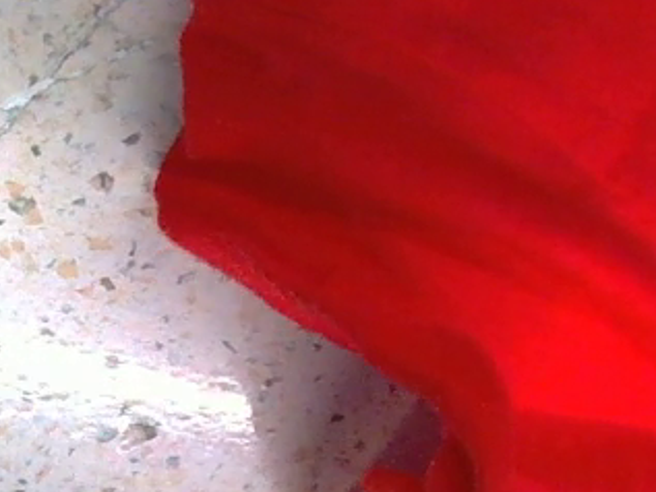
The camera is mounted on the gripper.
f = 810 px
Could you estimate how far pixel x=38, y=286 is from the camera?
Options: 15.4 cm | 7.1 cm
15.4 cm
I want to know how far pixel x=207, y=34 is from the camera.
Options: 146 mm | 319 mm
146 mm
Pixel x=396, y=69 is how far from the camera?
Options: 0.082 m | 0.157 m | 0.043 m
0.157 m
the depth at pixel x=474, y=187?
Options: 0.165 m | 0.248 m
0.165 m
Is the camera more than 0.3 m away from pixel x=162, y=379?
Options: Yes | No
No
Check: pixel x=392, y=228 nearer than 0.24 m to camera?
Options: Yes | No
Yes
